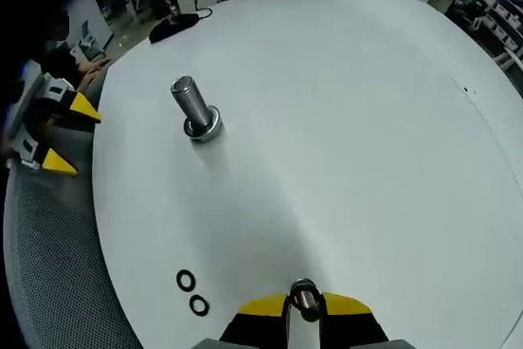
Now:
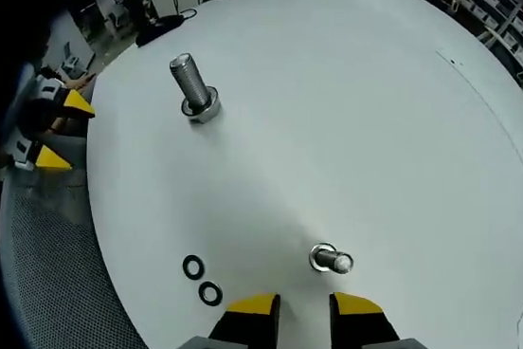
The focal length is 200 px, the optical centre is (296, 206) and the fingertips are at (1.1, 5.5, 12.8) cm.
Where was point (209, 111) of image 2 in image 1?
[211, 132]
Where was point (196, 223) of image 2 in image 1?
[192, 240]
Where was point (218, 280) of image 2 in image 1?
[208, 293]
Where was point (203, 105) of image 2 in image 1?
[204, 126]
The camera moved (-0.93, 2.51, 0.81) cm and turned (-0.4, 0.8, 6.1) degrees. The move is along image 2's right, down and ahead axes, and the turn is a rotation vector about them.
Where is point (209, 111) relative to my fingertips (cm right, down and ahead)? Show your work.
Same point in image 1: (211, 132)
Lens distortion: too large to triangulate
Estimated depth: about 14.8 cm
Right of the camera: about -7.5 cm
Down from the camera: about -8.3 cm
From the fingertips = (right, down, depth) - fingertips = (-7.5, -8.3, 14.8) - (1.1, 5.5, 12.8) = (-8.6, -13.8, 2.0) cm
Between the fingers? no
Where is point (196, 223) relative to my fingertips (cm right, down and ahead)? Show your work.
Same point in image 1: (192, 240)
Lens distortion: too large to triangulate
Estimated depth: about 14.2 cm
Right of the camera: about -7.8 cm
Down from the camera: about 1.3 cm
From the fingertips = (right, down, depth) - fingertips = (-7.8, 1.3, 14.2) - (1.1, 5.5, 12.8) = (-8.9, -4.2, 1.4) cm
Between the fingers? no
